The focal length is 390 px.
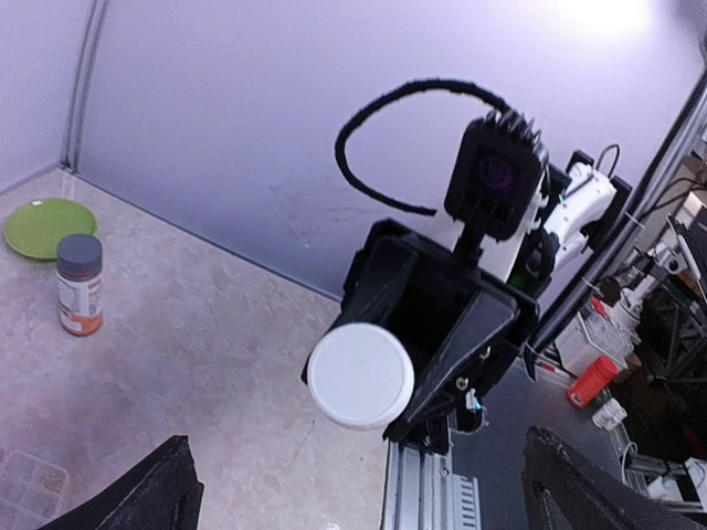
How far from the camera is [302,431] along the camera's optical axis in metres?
0.411

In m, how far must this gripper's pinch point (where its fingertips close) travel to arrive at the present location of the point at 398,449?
0.391

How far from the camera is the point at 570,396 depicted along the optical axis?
2.205ft

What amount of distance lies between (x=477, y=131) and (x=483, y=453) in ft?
1.582

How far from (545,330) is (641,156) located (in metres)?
0.377

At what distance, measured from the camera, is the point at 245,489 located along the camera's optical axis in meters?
0.324

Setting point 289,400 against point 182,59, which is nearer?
point 289,400

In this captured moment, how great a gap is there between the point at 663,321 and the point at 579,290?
11.476 feet

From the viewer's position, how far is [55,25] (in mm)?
425

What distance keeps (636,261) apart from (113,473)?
0.838 meters

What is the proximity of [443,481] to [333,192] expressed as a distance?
46.5 cm

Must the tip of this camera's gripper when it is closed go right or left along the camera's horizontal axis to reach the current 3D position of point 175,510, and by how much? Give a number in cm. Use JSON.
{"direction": "left", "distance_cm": 4.8}

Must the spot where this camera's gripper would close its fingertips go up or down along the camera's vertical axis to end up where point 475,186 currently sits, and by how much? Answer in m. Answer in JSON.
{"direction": "up", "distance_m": 0.084}

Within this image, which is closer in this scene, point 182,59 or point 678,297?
point 182,59

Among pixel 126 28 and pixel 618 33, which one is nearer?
pixel 618 33

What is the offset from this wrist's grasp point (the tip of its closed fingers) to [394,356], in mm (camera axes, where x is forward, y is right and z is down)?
(11, 10, -26)

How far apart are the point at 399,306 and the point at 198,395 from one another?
29.5 cm

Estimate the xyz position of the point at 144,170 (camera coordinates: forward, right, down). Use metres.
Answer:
(0.655, -0.401, -0.181)

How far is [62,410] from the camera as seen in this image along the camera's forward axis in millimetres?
290

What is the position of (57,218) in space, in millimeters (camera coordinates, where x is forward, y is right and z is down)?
(474, -454, -73)

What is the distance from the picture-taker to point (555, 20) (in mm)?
455

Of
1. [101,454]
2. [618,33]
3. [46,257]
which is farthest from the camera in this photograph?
[618,33]

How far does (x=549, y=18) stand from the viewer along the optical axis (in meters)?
0.455

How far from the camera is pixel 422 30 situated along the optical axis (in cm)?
49.7

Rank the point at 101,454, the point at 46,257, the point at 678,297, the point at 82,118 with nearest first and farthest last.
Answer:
the point at 101,454
the point at 46,257
the point at 82,118
the point at 678,297

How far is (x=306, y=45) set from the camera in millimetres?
527

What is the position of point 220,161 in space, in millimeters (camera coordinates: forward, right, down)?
(633, -232, -180)
